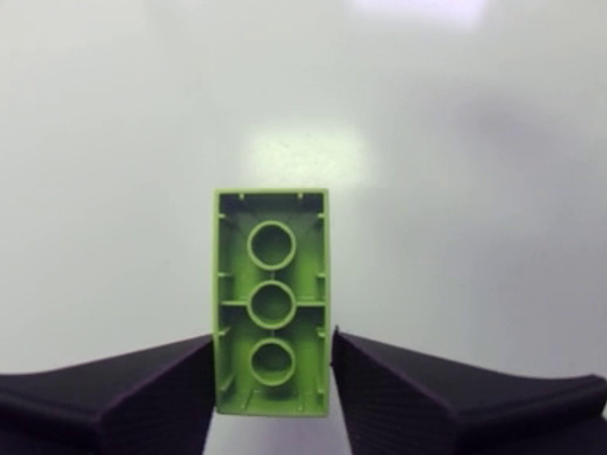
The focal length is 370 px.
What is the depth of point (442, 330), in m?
0.159
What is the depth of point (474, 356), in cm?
15.4
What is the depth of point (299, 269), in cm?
10.0
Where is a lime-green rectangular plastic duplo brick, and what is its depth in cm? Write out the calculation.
Position in the image: (268, 221)
Opposite edges: (271, 190), (271, 415)
Span in the image = 415 − 190 = 225 px
Physical span ≈ 6.2 cm
Depth = focal length × physical span ÷ span in the image = 370 × 6.2 ÷ 225 = 10.2 cm
